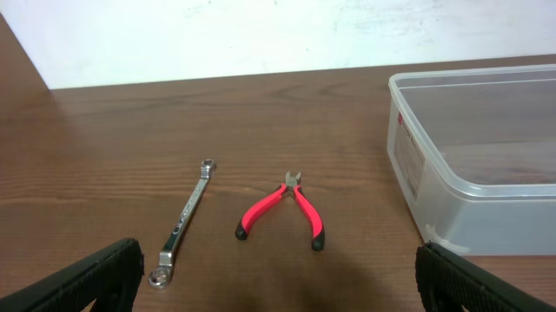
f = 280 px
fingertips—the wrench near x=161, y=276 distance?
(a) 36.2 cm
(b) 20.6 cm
b
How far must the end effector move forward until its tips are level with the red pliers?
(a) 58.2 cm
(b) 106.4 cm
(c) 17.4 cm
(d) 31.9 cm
c
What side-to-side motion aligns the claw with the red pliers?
Left 1.9 cm.
